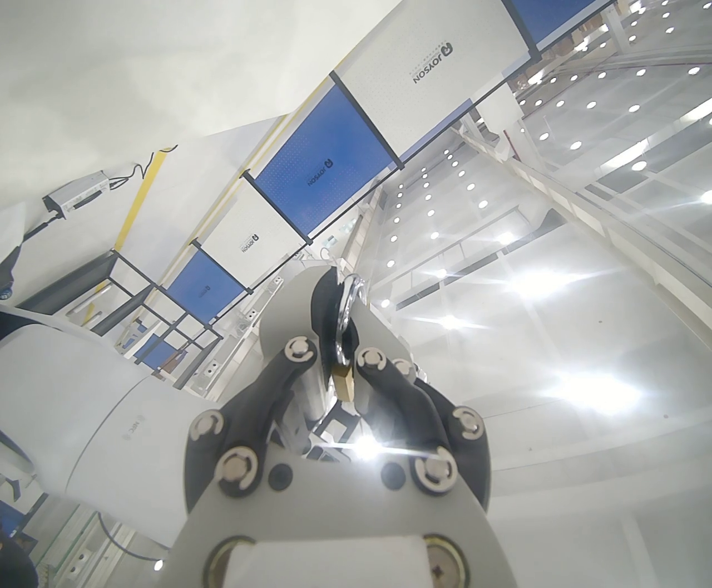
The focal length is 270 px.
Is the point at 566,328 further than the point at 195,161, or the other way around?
the point at 566,328

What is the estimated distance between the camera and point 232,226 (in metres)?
3.763

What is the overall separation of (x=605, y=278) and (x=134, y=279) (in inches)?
289.70

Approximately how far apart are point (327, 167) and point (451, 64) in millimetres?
1506

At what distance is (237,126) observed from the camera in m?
0.399

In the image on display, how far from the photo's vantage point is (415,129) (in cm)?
262.8

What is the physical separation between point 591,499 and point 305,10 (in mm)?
5628

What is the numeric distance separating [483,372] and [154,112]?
6.175 m

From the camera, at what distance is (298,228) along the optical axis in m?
3.574

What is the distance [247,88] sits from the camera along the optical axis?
0.318 metres

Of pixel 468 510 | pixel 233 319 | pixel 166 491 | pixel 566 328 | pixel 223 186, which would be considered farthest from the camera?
pixel 233 319

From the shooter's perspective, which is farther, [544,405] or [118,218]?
[544,405]

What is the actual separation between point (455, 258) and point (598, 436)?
4.955 metres

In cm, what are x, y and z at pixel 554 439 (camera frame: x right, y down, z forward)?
(338.3, 235.8, 410.0)

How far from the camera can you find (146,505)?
354mm

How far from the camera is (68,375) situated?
0.374 metres

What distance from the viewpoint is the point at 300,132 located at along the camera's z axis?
287.6cm

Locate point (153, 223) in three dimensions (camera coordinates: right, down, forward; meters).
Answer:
(-1.710, -0.618, 2.297)

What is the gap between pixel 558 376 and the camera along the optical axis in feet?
14.917

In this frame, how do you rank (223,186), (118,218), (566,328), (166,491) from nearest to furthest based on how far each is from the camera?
(166,491) → (118,218) → (223,186) → (566,328)

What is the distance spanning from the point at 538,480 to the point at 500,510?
2.483 ft

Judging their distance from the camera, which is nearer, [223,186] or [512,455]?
[223,186]

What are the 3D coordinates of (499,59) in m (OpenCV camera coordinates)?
(1.328, -2.023, 2.155)
